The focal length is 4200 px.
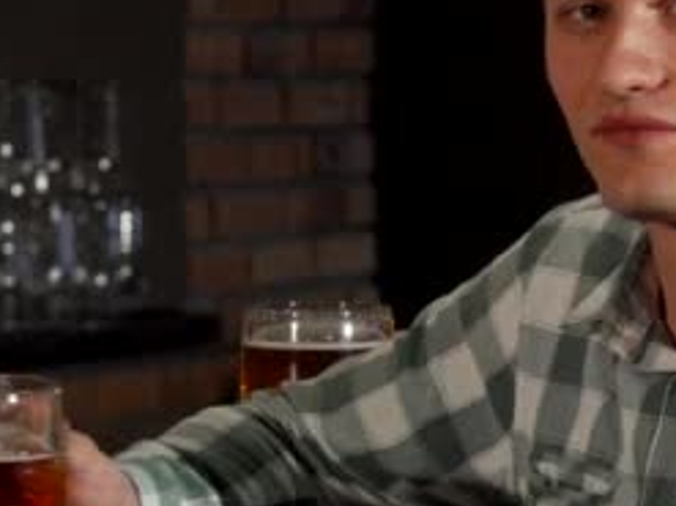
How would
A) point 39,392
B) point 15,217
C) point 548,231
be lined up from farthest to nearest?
point 15,217, point 548,231, point 39,392

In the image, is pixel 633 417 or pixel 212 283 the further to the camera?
pixel 212 283

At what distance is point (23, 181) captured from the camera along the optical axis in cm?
598

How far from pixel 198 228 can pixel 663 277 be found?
12.2 ft

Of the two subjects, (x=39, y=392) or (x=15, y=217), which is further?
(x=15, y=217)

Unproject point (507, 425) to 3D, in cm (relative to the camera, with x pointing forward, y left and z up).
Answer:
(291, -12, -12)

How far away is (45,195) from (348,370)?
304 centimetres

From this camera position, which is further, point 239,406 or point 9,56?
point 9,56

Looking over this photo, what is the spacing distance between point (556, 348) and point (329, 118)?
384 cm

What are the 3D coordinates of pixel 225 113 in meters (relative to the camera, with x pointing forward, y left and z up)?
(6.38, 0.17, 0.21)

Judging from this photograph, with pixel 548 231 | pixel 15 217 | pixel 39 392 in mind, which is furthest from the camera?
pixel 15 217

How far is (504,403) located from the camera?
291 centimetres

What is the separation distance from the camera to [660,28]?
2468 mm

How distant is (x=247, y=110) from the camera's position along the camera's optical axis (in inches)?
253

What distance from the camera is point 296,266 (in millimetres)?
6594

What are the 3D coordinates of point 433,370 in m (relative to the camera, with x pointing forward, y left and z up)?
(2.93, -0.07, -0.08)

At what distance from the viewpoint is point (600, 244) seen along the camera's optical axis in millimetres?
2835

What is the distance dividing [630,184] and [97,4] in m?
3.91

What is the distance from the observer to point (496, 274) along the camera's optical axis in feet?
9.66

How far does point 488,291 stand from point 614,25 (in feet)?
1.63

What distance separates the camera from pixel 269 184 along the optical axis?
6512 mm

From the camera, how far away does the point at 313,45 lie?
21.5 feet

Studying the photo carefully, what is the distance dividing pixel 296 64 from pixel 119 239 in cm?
63
